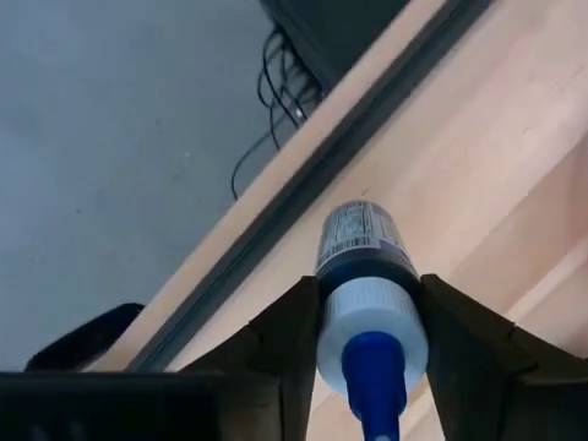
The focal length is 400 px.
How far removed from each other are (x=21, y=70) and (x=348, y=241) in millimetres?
1380

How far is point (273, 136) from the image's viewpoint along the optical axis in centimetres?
108.3

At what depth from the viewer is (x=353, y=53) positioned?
22.27 inches

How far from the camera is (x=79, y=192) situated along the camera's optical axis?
120.5 centimetres

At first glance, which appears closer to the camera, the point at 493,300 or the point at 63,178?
the point at 493,300

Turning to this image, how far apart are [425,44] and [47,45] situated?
1.253 metres

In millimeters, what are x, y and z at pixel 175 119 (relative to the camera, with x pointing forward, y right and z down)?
(1135, -322, -279)

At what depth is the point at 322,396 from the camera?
277mm

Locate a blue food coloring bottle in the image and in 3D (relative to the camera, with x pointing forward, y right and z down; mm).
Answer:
[364,300], at (86, 16, 18)

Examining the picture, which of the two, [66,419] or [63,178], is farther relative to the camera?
[63,178]

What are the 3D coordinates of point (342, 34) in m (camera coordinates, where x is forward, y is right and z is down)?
(0.568, 0.071, -0.267)

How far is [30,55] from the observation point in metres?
1.172

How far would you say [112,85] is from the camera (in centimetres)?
114.9

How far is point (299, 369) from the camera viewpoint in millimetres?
62

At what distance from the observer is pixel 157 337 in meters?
0.275

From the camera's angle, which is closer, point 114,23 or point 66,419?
point 66,419

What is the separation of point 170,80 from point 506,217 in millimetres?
1066
